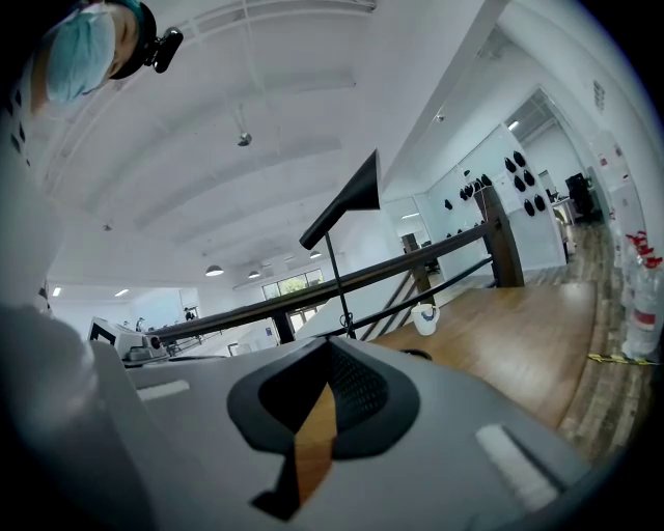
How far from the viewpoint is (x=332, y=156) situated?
323.0 cm

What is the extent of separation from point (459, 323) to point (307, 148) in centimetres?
366.3

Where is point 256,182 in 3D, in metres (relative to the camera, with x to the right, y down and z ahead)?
(-1.681, -1.858, 3.216)

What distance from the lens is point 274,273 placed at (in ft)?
22.913

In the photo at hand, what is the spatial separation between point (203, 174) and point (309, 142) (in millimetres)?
2220

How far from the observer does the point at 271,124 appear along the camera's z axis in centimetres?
203.1

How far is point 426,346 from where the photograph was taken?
422 millimetres

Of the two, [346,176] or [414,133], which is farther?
[346,176]

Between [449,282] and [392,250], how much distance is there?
8.844 ft

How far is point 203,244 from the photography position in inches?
170.99

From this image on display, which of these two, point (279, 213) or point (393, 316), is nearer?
point (393, 316)

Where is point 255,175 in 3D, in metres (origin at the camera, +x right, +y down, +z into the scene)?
(-1.614, -1.896, 3.004)

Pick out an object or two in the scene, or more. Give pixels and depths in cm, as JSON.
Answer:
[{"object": "mug", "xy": [424, 318], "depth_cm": 47.6}]

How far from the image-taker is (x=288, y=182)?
3.650 meters

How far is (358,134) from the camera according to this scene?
232.1 cm

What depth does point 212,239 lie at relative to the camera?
4.328m

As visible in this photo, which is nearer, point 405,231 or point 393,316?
point 393,316

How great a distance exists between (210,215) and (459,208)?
243.24 inches
